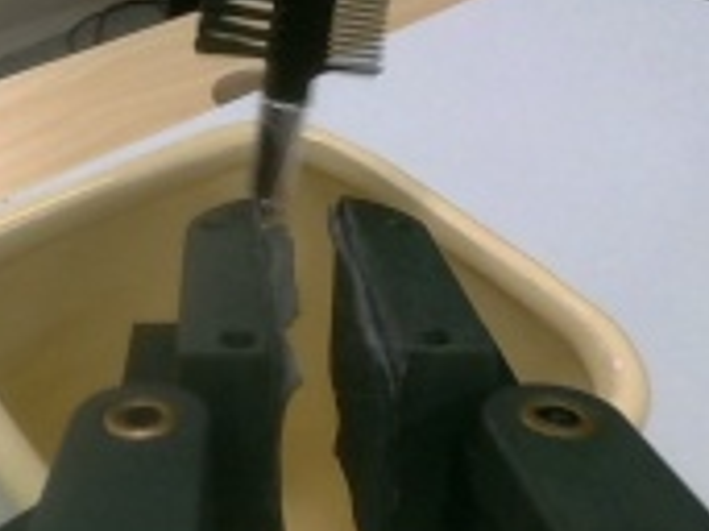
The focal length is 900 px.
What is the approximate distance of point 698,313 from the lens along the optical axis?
312 mm

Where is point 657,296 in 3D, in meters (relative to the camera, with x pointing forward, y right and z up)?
(0.315, 0.097, -0.010)

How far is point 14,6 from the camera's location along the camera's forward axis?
5.560 feet

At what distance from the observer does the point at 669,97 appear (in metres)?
0.426

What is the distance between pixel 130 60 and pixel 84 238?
305 millimetres

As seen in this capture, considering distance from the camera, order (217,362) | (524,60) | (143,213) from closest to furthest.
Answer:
1. (217,362)
2. (143,213)
3. (524,60)

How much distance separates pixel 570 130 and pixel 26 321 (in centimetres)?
29.6

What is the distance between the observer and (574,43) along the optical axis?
0.455 meters

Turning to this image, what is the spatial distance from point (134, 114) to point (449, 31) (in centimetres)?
16.2

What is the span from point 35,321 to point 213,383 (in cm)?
7.3

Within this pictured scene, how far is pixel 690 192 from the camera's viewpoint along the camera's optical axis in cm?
36.6

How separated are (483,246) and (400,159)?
21.5 cm

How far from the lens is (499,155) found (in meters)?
0.366

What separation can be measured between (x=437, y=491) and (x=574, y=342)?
0.056 meters

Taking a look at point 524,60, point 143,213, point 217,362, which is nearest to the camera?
point 217,362

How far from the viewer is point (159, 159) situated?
0.469 ft

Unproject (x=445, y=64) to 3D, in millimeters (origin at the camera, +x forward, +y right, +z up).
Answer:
(418, 40, 92)

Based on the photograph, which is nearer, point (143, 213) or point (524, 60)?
point (143, 213)

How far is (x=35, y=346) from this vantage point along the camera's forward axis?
5.55 inches

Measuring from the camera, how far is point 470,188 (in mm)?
346

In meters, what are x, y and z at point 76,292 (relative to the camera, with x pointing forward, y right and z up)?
(0.141, -0.045, -0.004)

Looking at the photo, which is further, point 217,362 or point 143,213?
point 143,213
